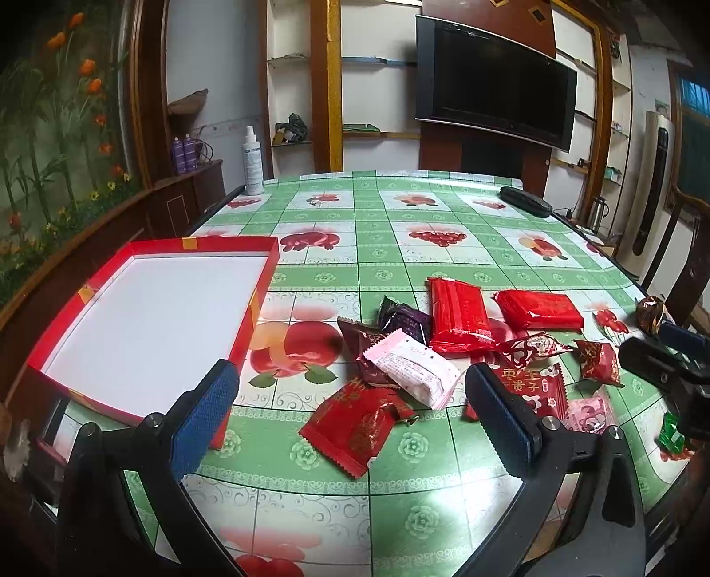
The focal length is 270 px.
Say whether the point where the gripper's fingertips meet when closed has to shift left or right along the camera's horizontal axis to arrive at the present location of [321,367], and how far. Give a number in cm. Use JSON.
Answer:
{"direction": "left", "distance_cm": 2.4}

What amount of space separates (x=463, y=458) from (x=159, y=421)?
0.172m

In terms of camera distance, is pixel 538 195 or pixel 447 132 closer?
pixel 447 132

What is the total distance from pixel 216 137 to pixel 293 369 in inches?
70.92

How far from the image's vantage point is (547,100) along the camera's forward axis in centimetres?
114.1

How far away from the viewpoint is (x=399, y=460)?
14.9 centimetres

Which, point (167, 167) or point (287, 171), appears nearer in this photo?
point (167, 167)

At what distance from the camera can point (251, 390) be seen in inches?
7.56

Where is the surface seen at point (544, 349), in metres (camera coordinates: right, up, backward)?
(0.165, -0.051, -0.188)

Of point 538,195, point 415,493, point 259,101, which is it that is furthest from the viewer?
point 538,195

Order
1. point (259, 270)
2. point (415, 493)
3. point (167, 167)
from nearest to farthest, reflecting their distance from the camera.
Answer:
point (415, 493) → point (259, 270) → point (167, 167)

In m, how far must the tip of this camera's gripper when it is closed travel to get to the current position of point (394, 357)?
0.069

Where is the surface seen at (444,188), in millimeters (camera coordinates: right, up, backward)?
(241, 262, -645)

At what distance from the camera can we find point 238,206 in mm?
554

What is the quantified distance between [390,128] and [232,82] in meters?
1.047

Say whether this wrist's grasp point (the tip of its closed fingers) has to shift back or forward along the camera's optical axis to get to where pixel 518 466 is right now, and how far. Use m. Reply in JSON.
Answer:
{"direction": "back", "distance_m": 0.072}

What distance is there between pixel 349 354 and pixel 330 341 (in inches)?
0.86

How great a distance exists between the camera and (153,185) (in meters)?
1.027

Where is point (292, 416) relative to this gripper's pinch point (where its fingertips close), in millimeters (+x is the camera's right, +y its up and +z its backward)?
(-42, -54, -45)

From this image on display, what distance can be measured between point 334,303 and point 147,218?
127.4 centimetres

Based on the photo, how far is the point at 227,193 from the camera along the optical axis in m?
1.645

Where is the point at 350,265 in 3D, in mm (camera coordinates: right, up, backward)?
(-1, 31, -340)

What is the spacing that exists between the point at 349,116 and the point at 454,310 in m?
1.570

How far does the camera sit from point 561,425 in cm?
5.9

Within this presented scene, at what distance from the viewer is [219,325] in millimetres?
242

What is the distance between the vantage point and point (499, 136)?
1.421 m

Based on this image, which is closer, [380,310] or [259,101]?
[380,310]
